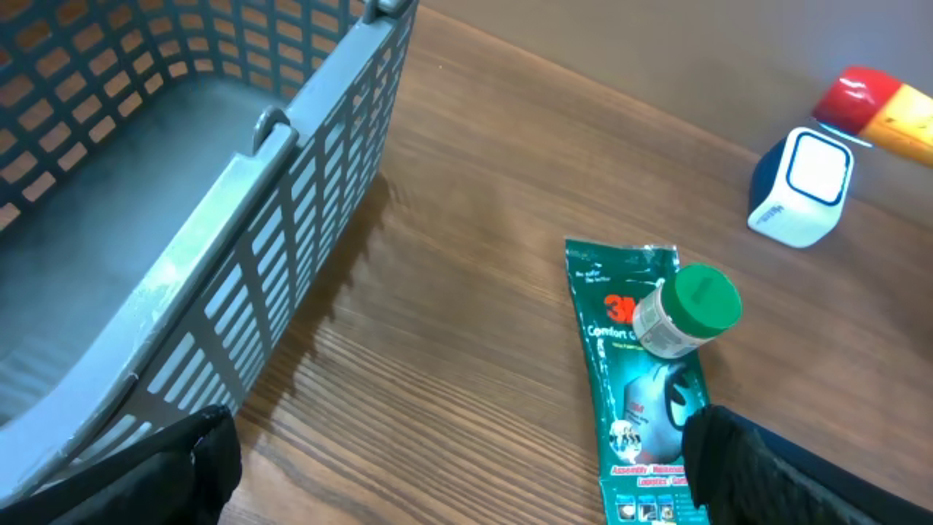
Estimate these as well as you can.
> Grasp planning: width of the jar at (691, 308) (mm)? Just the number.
62
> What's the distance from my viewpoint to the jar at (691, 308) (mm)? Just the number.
415
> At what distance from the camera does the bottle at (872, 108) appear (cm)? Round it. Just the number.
44
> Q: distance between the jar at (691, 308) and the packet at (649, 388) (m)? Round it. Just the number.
0.09
